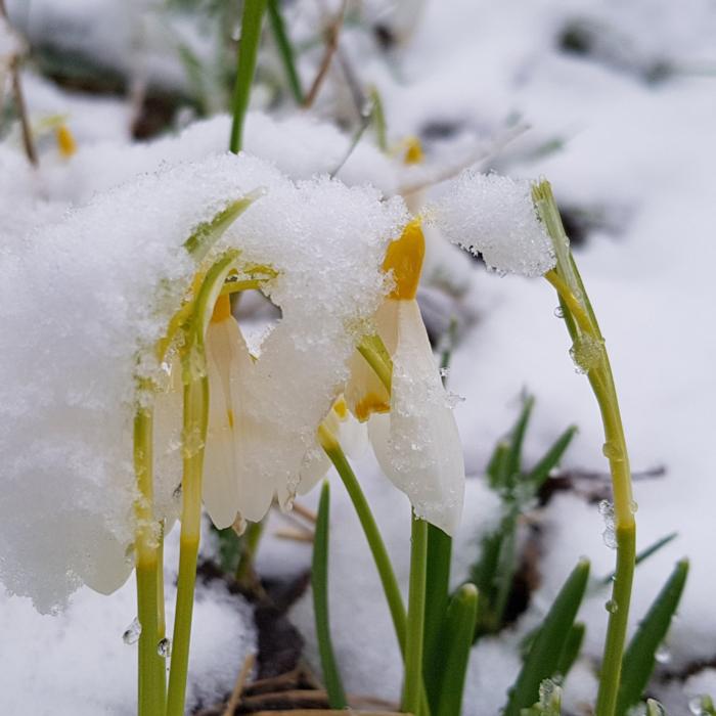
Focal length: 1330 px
breadth of the drooping flower head located at (410,398): 0.4 in
length of the frozen snow crust located at (495,222): 0.6 in
the frozen snow crust located at (495,222) width estimate: 0.4 in
Euclidean the frozen snow crust located at (495,222)–the plant stalk located at (188,537): 1.9 in
the frozen snow crust located at (495,222) camera distance: 5.8 in
